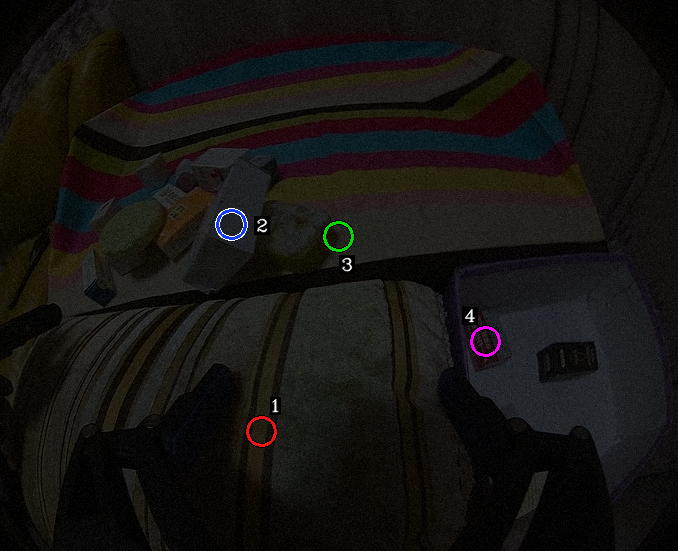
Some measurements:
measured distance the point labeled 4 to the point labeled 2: 252 millimeters
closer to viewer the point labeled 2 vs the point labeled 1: the point labeled 1
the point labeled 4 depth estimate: 233 millimeters
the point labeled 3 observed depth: 217 millimeters
